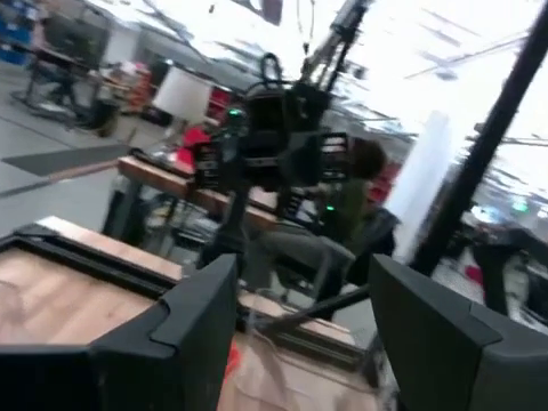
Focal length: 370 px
Operator: Looking at this photo, would you say pixel (72,246) is nearer to the camera than pixel (184,161)? True or false?
Robot: True.
Operator: I'd like to know which is nearer the camera: pixel (183,51) or pixel (99,384). Use a full sentence.
Robot: Looking at pixel (183,51) and pixel (99,384), what sits nearer the lens is pixel (99,384).
Operator: Please determine how far apart pixel (99,384) and pixel (184,161) are. Tell me briefly.
Robot: The distance separating pixel (99,384) and pixel (184,161) is roughly 7.6 ft.
Operator: What's the range from the camera to pixel (547,19)? Tell me briefly.
Robot: Judging by eye, pixel (547,19) is 2.0 ft from the camera.
Operator: checking depth order, pixel (235,48) or pixel (435,145) nearer the camera? Use a full sentence.
Robot: For pixel (235,48) versus pixel (435,145), closer to the camera is pixel (435,145).
